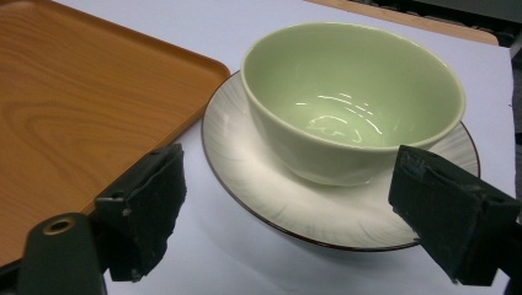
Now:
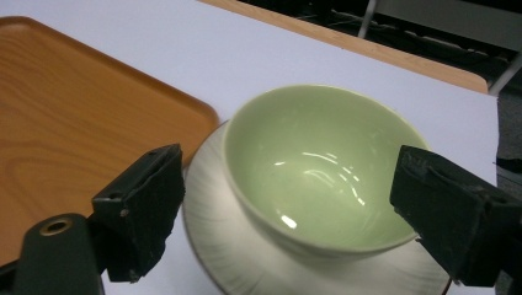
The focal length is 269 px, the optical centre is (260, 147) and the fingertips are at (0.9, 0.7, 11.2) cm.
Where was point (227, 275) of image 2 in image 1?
[254, 202]
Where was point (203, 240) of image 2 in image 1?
[229, 175]
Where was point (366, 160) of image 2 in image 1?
[381, 97]
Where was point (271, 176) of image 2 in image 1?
[287, 118]
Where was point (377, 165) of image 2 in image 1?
[394, 97]
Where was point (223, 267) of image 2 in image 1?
[249, 196]
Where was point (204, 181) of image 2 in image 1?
[222, 125]
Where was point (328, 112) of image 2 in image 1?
[341, 50]
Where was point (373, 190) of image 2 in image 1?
[391, 122]
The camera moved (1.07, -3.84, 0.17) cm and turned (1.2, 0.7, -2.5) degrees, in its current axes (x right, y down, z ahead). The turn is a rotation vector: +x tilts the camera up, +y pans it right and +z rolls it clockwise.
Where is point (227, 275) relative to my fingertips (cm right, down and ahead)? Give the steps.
In image 1: (254, 202)
Lens distortion: small
Corrected for the turn = (254, 202) rotated by (-1.2, -0.7, 2.5) degrees = (248, 208)
Parallax in y = 208 − 275 = -67 px
Pixels from centre = 208 − 147 = 61 px
Depth = (focal length × move down − pixels from centre × move ahead) ÷ parallax = (269 × (-3.84) − 61 × 0.17) ÷ (-67) = (-1032.96 − 10.37) ÷ (-67) = -1043.33 ÷ (-67) = 15.6 cm
Right of the camera = (x − centre x) × depth ÷ focal length = (227 − 260) × 15.6 ÷ 269 = -1.9 cm
Down from the camera = (y − centre y) × depth ÷ focal length = (275 − 147) × 15.6 ÷ 269 = 7.4 cm
From the fingertips = (right, down, depth) − fingertips = (-1.9, 7.4, 15.6) − (0.9, 0.7, 11.2) = (-2.8, 6.7, 4.4) cm
Between the fingers? no
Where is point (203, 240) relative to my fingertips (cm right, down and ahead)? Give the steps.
In image 1: (229, 175)
Lens distortion: small
Corrected for the turn = (229, 175) rotated by (-1.2, -0.7, 2.5) degrees = (224, 179)
Parallax in y = 179 − 240 = -61 px
Pixels from centre = 179 − 147 = 32 px
Depth = (focal length × move down − pixels from centre × move ahead) ÷ parallax = (269 × (-3.84) − 32 × 0.17) ÷ (-61) = (-1032.96 − 5.44) ÷ (-61) = -1038.4 ÷ (-61) = 17.0 cm
Right of the camera = (x − centre x) × depth ÷ focal length = (203 − 260) × 17.0 ÷ 269 = -3.6 cm
Down from the camera = (y − centre y) × depth ÷ focal length = (240 − 147) × 17.0 ÷ 269 = 5.9 cm
From the fingertips = (right, down, depth) − fingertips = (-3.6, 5.9, 17.0) − (0.9, 0.7, 11.2) = (-4.5, 5.2, 5.8) cm
Between the fingers? no
